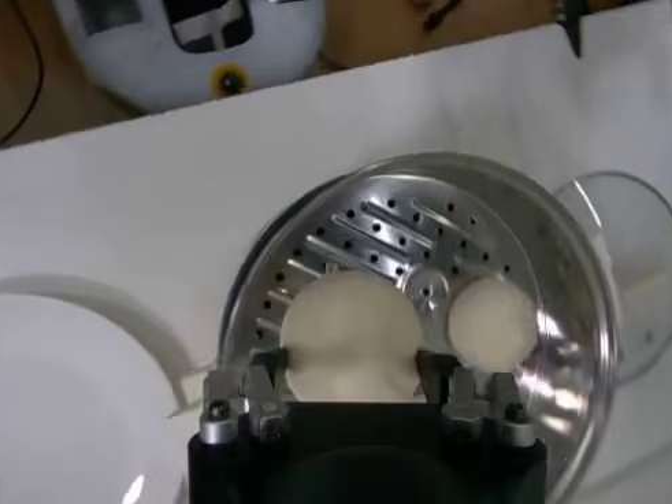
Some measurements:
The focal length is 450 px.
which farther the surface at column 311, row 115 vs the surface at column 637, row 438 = surface at column 637, row 438
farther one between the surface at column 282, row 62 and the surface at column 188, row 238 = surface at column 282, row 62
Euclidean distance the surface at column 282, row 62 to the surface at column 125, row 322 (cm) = 72.9
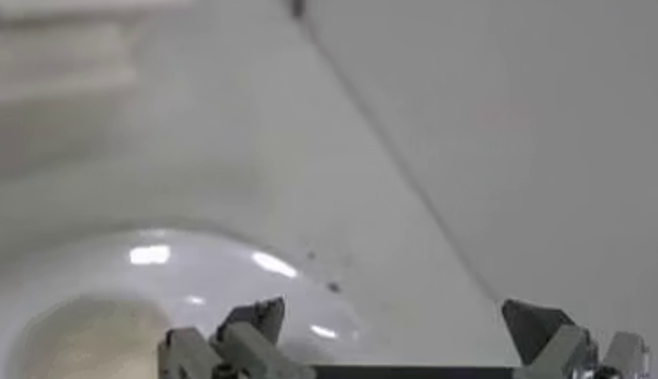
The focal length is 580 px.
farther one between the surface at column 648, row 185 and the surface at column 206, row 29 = surface at column 206, row 29
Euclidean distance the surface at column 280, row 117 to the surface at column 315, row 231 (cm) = 9.7
